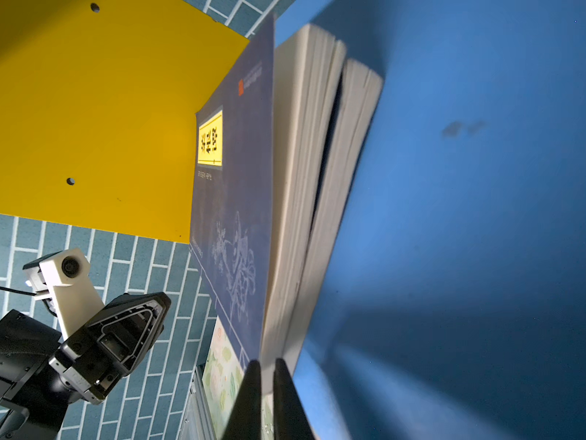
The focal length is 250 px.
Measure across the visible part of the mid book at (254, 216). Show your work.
Physical size ≈ 13.6 cm
Endpoints: (222, 322), (312, 25)
Size in pixels = √((312 − 222)² + (322 − 25)²) = 310 px
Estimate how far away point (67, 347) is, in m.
0.216
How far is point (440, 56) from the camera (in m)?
0.072
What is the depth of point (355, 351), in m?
0.087
